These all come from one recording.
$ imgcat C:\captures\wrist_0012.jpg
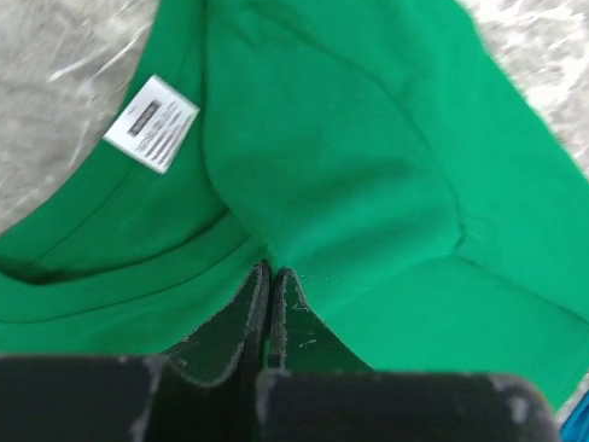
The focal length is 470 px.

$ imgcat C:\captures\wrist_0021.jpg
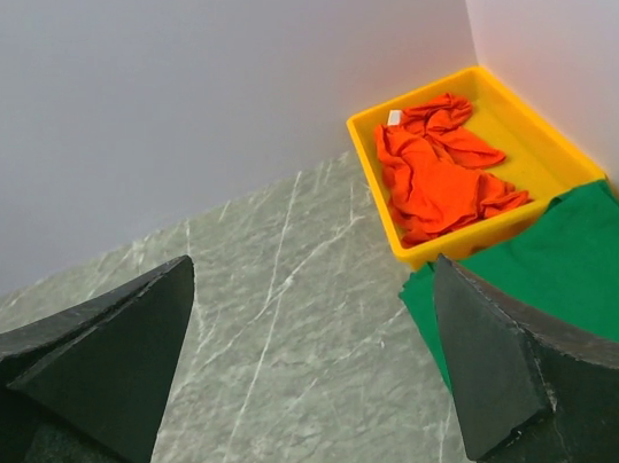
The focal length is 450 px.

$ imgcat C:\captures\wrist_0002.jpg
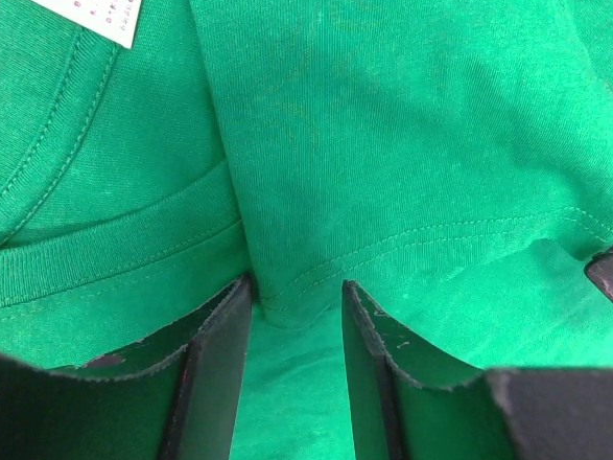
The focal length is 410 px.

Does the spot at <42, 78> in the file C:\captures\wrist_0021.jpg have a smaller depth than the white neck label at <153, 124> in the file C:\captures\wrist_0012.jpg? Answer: no
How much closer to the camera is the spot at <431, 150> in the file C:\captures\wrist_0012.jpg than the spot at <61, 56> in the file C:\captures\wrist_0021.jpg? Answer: 42.0 centimetres
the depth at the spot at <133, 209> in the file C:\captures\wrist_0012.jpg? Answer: 20.3 centimetres
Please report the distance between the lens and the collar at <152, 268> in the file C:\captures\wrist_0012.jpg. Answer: 21.7 centimetres
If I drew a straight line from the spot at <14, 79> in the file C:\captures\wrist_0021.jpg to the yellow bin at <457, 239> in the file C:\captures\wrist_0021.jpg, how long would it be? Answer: 70.5 centimetres
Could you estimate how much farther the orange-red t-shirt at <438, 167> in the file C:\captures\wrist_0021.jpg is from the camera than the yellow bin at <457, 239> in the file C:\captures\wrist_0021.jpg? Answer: 12.3 centimetres
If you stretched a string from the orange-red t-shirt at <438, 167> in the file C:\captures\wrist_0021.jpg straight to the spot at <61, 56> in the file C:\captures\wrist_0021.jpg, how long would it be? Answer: 59.5 centimetres
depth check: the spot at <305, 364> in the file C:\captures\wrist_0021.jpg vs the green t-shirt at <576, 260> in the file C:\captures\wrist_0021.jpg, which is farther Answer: the spot at <305, 364> in the file C:\captures\wrist_0021.jpg
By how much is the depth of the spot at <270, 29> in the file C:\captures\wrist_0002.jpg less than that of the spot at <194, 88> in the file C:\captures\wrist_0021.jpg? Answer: 62.6 centimetres
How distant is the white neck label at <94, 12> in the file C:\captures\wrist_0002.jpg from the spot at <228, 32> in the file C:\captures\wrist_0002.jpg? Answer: 3.2 centimetres
